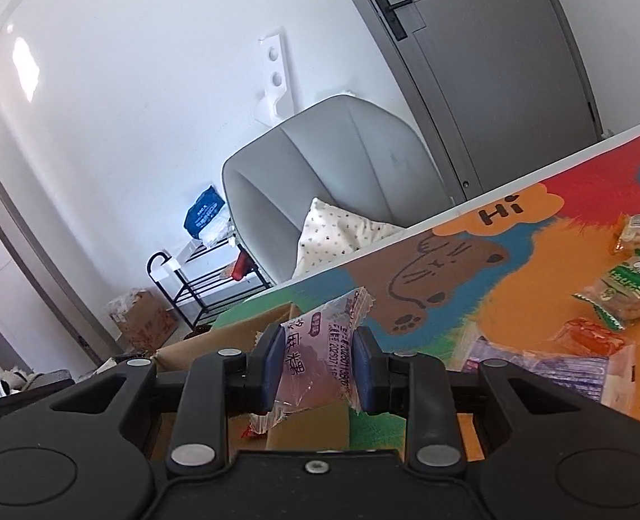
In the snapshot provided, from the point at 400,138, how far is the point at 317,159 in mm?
194

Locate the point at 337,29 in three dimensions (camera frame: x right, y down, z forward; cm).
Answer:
(7.7, -97.6, 158.7)

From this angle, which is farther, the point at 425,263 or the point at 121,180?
the point at 121,180

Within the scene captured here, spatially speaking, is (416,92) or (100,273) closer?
(416,92)

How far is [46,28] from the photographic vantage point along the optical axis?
168.1 centimetres

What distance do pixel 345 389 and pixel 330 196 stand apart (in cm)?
83.0

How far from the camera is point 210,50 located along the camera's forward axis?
66.88 inches

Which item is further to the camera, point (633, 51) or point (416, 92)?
point (416, 92)

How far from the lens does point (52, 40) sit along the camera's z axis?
5.634 ft

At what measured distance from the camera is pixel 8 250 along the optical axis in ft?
7.16

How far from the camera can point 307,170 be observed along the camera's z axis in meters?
0.93

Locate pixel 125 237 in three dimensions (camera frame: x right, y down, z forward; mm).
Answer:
(-1164, -124, 2321)

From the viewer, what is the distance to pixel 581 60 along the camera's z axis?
4.719 ft

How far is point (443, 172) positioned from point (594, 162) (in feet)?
4.87

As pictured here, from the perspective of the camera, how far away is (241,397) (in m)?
0.10

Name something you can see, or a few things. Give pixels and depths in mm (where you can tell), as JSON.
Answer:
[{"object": "small orange packet", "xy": [590, 337], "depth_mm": 226}, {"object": "green-labelled round cake packet", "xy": [632, 291], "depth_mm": 228}, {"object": "pink-purple snack packet", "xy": [319, 352], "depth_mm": 130}, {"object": "purple-white packet", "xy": [558, 369]}]

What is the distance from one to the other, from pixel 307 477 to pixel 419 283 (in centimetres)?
38.2

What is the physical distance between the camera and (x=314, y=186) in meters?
0.93
